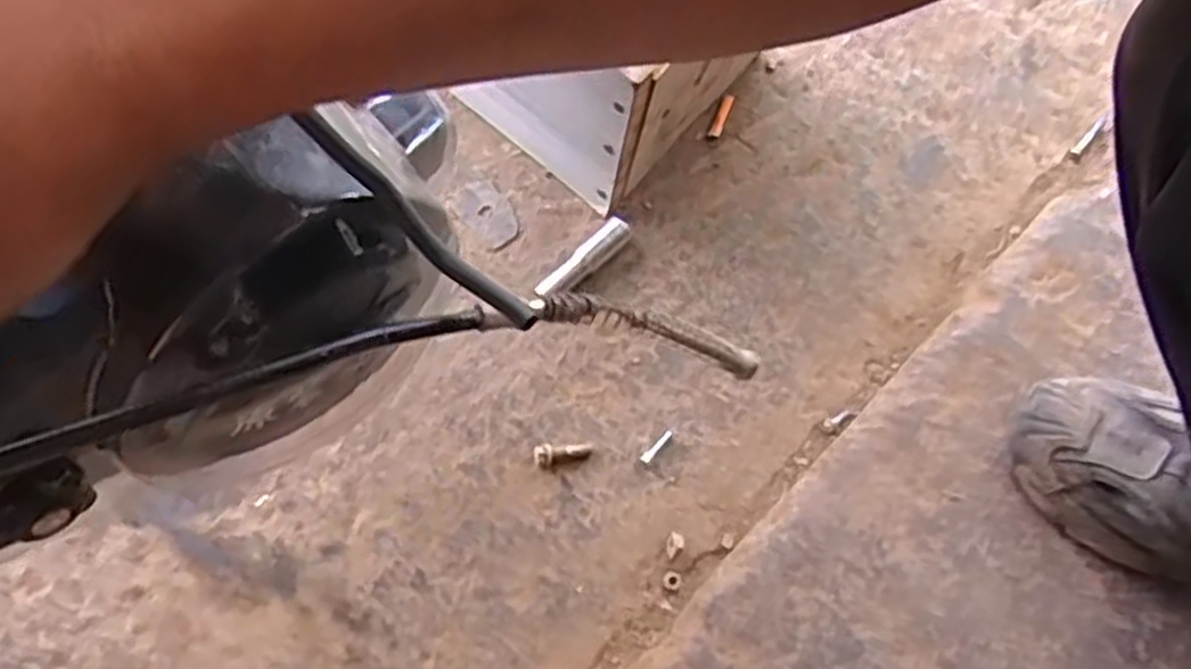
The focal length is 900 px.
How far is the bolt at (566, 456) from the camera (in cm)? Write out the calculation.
Opposite edges: (533, 458), (593, 447)
Actual span ≈ 4.0 cm
Apparent span = √((593 - 533)² + (458 - 447)²) = 61 px
Depth = focal length · actual span / apparent span = 900 · 4.0 / 61 = 59.0 cm
